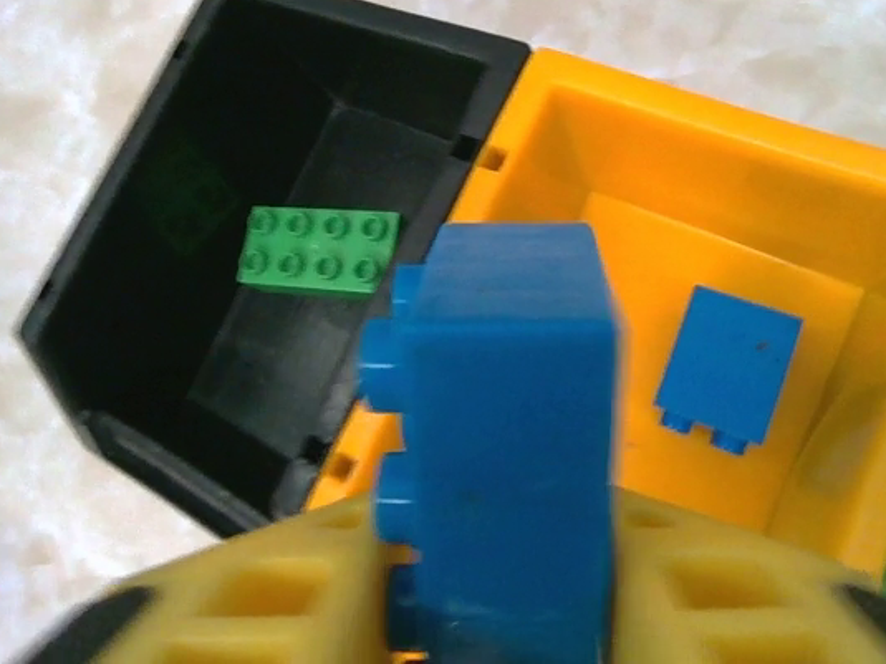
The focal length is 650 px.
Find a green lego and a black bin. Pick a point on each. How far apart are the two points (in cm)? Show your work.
Green lego: at (318, 250), depth ≈ 24.8 cm
Black bin: at (130, 250), depth ≈ 22.2 cm
Gap across the image ≈ 5.8 cm
Depth gap = 24.8 - 22.2 = 2.6 cm
Total distance = sqrt(gap across the image^2 + depth gap^2) = sqrt(5.8^2 + 2.6^2) = 6.4 cm
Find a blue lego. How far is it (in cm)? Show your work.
Position in the image: (500, 418)
Edges: (403, 443), (613, 443)
Apparent span = 613 - 403 = 210 px
Real span ≈ 2.0 cm
Distance from the camera = focal length * real span / apparent span = 650 * 2.0 / 210 = 6.2 cm
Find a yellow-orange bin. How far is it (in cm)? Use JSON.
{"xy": [625, 136], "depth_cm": 18.5}
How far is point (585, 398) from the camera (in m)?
0.06
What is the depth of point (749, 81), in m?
0.24
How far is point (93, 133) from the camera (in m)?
0.33
